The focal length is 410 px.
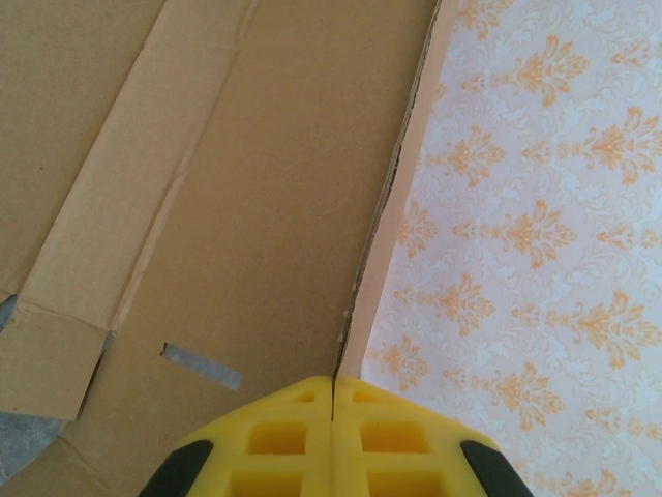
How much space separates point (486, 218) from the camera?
381mm

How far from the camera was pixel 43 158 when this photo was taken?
202 mm

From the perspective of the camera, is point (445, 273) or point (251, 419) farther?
point (445, 273)

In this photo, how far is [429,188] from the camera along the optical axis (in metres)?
0.418

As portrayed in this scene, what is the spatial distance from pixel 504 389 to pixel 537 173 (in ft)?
0.648

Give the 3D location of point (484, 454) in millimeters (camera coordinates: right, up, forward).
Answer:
(23, -32, 61)

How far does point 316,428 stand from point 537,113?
1.210 feet

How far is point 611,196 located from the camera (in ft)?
1.045

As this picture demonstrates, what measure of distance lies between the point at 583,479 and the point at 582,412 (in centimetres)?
5.4

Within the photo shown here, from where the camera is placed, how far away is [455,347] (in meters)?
0.397

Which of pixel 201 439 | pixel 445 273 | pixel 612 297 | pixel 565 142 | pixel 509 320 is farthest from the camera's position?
pixel 445 273

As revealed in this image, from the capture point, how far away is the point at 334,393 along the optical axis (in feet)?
0.265

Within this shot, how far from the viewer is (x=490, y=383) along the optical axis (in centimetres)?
37.6

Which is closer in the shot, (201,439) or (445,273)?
(201,439)

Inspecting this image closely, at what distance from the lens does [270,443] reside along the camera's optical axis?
72 millimetres

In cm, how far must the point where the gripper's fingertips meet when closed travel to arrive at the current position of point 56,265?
18.5

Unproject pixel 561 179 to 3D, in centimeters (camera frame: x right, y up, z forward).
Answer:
(19.2, 5.6, 34.2)

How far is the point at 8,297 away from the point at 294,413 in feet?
0.634

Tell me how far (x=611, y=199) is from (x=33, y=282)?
393mm

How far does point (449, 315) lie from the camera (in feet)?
1.321

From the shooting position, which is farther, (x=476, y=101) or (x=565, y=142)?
(x=476, y=101)

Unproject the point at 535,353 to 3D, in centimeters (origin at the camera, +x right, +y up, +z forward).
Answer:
(17.6, -9.5, 35.2)

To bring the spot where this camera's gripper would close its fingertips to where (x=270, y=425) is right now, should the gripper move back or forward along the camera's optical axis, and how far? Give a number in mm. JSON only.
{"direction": "back", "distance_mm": 22}

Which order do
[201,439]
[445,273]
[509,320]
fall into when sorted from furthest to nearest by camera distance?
1. [445,273]
2. [509,320]
3. [201,439]

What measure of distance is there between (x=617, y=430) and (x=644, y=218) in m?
0.166

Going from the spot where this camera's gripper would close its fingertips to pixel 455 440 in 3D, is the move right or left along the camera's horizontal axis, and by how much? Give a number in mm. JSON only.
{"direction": "right", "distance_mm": 19}

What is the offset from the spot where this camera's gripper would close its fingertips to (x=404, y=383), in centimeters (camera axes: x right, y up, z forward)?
(7.4, -11.3, 33.9)
